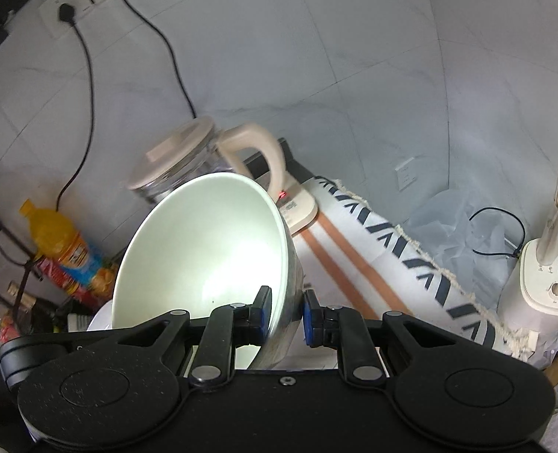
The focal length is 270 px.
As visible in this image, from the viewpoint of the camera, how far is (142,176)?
11.89 inches

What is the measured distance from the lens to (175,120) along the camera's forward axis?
0.42 m

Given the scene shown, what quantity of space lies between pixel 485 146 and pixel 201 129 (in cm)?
75.0

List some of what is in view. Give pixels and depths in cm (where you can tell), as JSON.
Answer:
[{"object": "socket", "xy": [58, 11]}, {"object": "bowl", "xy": [205, 250], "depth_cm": 19.0}, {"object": "kettle", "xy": [176, 161], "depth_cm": 28.8}]

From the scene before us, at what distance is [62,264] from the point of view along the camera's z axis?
0.38m

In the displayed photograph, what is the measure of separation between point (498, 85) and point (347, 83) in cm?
39.5

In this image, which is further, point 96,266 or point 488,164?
point 488,164

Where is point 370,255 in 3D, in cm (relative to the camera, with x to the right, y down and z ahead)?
(11.5, 3.6, 32.9)

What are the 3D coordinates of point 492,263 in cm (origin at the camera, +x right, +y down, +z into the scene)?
(65.0, 11.0, 64.1)

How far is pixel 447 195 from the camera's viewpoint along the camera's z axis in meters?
0.78

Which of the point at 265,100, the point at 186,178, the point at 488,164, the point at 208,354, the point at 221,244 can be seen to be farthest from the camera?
the point at 488,164

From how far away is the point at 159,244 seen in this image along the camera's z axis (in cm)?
18.2

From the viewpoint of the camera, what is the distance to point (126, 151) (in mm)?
413

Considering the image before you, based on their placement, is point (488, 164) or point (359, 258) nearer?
point (359, 258)

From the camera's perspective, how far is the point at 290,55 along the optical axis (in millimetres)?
435

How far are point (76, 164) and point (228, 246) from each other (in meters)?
0.39

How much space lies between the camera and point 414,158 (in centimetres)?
71.5

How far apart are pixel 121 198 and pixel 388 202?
0.71 metres
